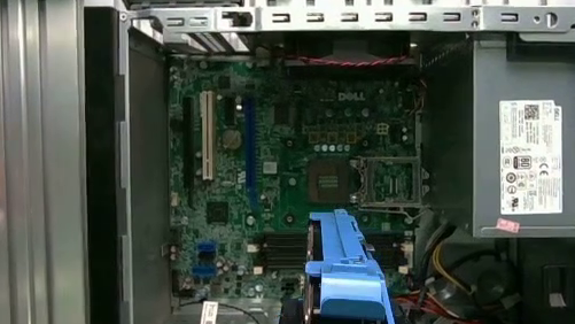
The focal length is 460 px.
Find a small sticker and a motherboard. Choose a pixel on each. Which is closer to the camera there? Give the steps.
Small sticker: at (530, 123), depth ≈ 30.8 cm
Motherboard: at (280, 143), depth ≈ 44.9 cm
Compare the depths: 30.8 < 44.9
Closer: small sticker
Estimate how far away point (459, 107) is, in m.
0.336
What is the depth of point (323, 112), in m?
0.448
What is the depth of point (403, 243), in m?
0.443
